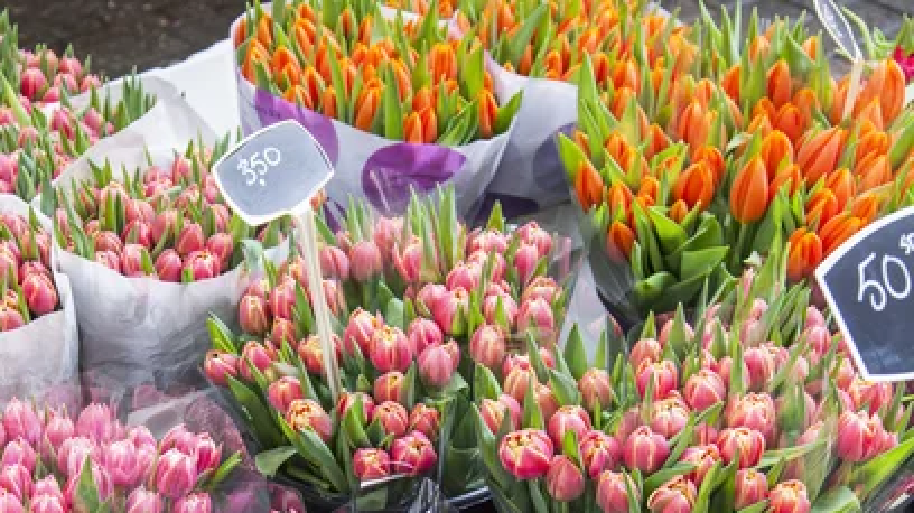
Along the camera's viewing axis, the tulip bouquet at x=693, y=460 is 5.9 ft out.
